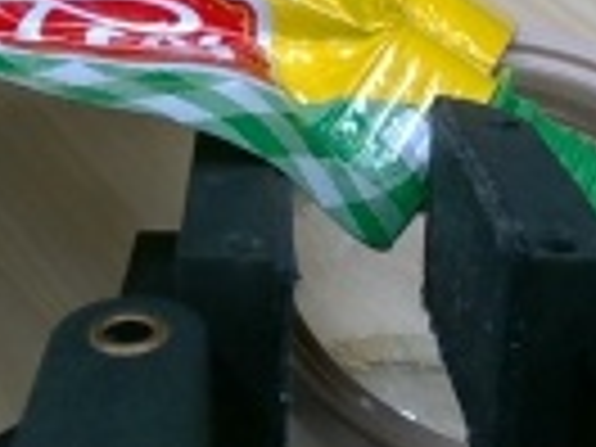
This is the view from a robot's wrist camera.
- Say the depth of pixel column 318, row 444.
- About 108 mm
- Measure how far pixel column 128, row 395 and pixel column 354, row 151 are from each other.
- About 47 mm
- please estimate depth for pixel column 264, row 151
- About 104 mm
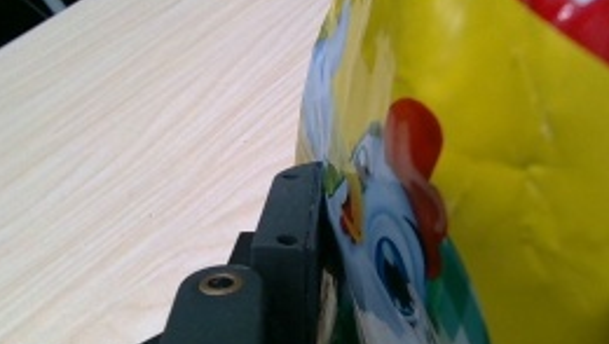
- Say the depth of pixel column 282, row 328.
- About 78 mm
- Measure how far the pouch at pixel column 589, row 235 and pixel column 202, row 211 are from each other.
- About 237 mm
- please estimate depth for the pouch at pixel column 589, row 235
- About 43 mm
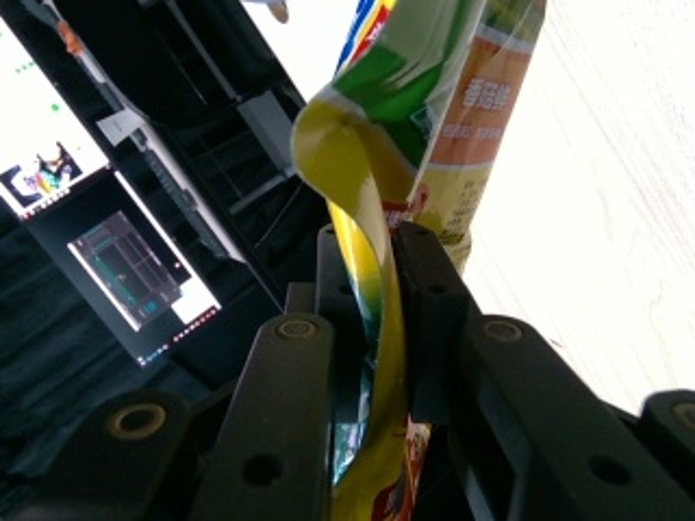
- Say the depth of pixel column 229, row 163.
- About 2023 mm
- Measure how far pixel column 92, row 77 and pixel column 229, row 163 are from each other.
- About 712 mm
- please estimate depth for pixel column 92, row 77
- About 1363 mm
